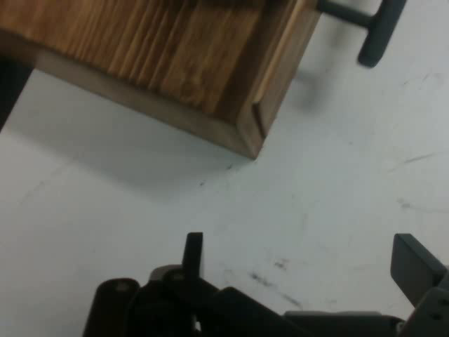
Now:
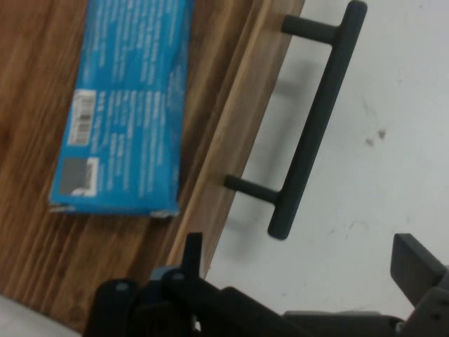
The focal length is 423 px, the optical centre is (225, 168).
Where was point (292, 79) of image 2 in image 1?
out of view
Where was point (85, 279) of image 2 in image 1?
[198, 55]
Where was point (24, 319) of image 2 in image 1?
[83, 162]
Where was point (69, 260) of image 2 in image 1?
[181, 37]
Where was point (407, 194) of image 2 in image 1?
out of view
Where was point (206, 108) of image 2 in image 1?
out of view
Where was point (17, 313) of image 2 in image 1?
[75, 157]
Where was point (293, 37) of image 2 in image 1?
out of view
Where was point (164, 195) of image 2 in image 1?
out of view
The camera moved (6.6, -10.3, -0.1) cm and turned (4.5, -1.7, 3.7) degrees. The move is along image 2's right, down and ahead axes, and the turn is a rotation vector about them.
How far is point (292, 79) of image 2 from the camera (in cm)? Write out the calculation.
Match in image 1: out of view, so can't triangulate
Depth ≈ 38.3 cm
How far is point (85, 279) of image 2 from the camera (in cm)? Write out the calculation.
Match in image 1: (198, 55)
Lens distortion: small
Corrected for the turn = (198, 55) rotated by (-4.5, 1.7, -3.7) degrees = (205, 92)
Parallax in y = 92 - 279 = -187 px
Pixels from centre = 92 - 168 = -76 px
Depth = (focal length · move down - pixels from centre · move ahead) / parallax = (423 · (-10.3) - (-76) · (-0.1)) / (-187) = (-4356.9 - 7.6) / (-187) = -4364.5 / (-187) = 23.3 cm
